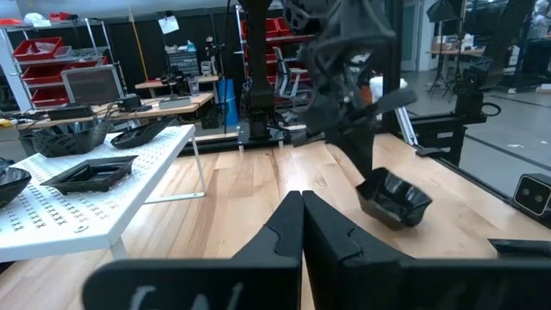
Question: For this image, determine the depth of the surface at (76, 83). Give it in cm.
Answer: ~257.3 cm.

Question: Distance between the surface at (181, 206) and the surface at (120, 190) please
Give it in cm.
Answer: ~24.9 cm.

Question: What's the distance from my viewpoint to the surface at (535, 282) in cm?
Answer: ~3.4 cm.

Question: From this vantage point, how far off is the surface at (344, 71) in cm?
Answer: ~36.7 cm.

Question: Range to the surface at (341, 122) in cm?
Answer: ~37.2 cm.

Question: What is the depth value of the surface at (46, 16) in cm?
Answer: ~364.8 cm.

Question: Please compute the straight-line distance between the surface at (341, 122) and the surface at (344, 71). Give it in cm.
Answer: ~6.8 cm.

